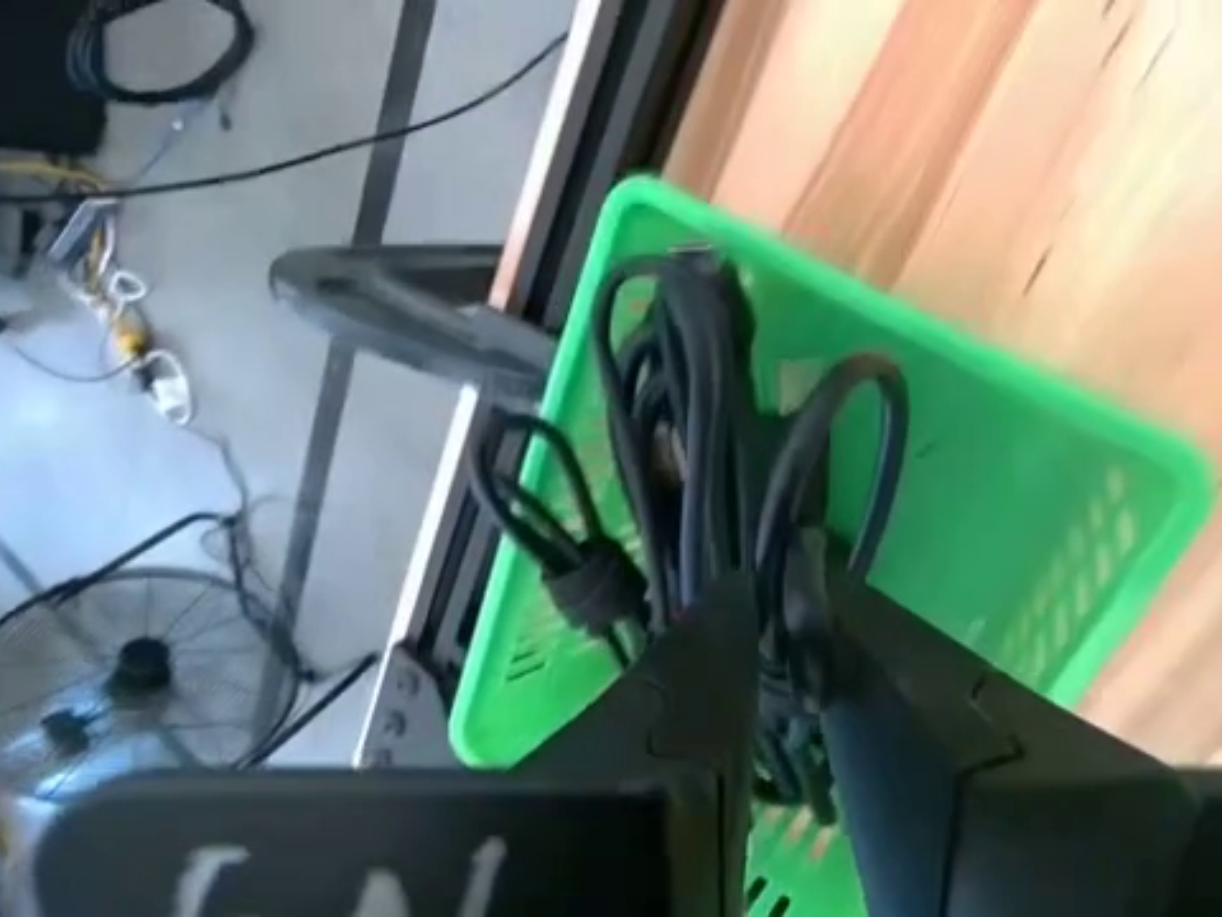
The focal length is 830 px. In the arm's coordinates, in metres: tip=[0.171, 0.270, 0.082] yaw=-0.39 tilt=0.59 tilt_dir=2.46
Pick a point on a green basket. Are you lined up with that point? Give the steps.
Green basket: pixel (1055, 492)
Going straight down, the gripper lands at: (978, 487)
Error right in the image ≈ 0.016 m
Error up in the image ≈ 0.001 m
Image right, in the arm's axes = (cos(yaw), sin(yaw)) = (cos(-0.39), sin(-0.39)) = (0.925, -0.380)
Image up, in the arm's axes = (-sin(yaw), cos(yaw)) = (0.380, 0.925)
Move = error right × image right + error up × image up = 0.016 × (0.925, -0.380) + 0.001 × (0.380, 0.925) = (0.015, -0.005) m
Target = tip + move = (0.171, 0.270) + (0.015, -0.005) = (0.186, 0.265) m
Distance to move = √(0.015² + (-0.005)²) = 0.016 m
Lined up (within 0.02 m)? 0.016 < 0.02, so yes
